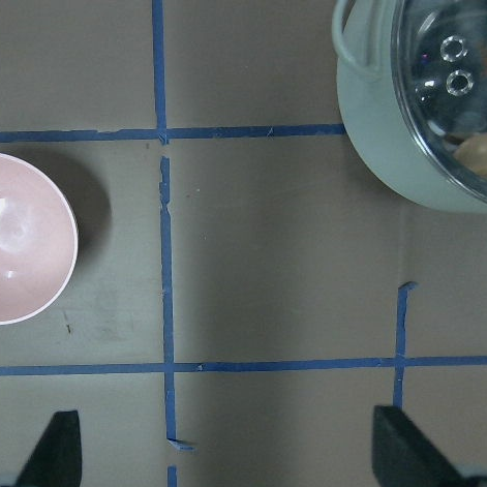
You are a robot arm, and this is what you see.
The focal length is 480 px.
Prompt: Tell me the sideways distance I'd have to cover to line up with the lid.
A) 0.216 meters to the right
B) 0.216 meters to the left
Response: A

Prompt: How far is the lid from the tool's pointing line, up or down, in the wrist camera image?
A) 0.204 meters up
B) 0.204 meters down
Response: A

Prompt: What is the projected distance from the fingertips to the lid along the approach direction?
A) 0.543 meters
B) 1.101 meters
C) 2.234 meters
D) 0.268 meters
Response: D

